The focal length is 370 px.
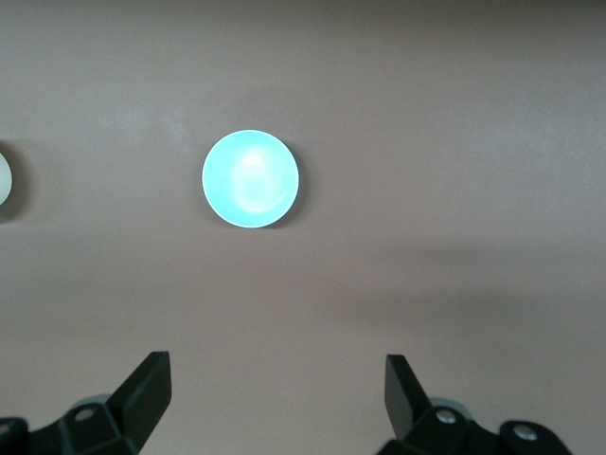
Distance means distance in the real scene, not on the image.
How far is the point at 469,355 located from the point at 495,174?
0.822 feet

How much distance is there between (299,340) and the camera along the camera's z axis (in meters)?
0.518

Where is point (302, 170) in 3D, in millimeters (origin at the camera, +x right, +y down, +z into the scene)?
(-4, -78, 490)

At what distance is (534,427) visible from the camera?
0.098 metres

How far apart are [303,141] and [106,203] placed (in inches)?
11.30

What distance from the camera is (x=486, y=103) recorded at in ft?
1.528

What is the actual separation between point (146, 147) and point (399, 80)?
0.347m

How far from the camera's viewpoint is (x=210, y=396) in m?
0.535

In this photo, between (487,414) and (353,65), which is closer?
(353,65)

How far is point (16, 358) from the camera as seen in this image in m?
0.544

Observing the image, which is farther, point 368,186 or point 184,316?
point 184,316

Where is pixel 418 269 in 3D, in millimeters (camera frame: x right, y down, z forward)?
(153, 55, 497)

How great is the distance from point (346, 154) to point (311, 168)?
5.0cm

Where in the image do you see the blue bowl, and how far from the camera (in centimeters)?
(251, 179), 48.8 centimeters

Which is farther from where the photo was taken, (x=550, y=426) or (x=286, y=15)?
(x=550, y=426)

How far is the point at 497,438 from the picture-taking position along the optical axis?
0.101m

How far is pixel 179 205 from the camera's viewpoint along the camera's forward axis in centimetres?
50.4

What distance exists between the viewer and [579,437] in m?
0.513
